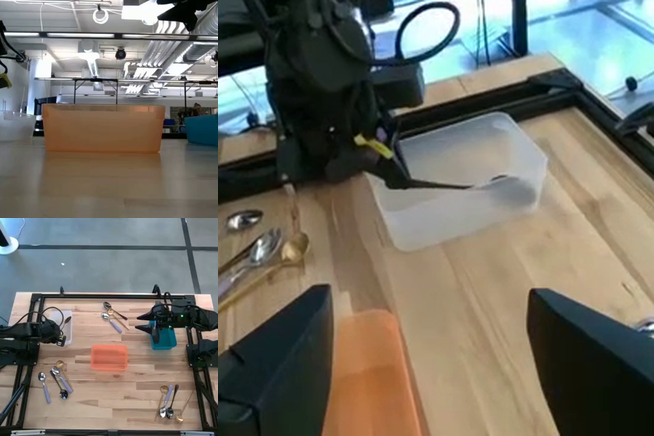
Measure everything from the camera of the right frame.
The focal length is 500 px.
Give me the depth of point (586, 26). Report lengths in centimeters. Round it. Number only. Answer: 298
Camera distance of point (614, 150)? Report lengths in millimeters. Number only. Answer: 641
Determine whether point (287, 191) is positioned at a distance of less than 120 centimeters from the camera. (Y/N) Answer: Y
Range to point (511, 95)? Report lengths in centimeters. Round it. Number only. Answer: 75
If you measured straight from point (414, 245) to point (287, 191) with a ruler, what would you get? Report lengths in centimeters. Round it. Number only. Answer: 22
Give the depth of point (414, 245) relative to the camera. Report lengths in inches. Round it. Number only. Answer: 22
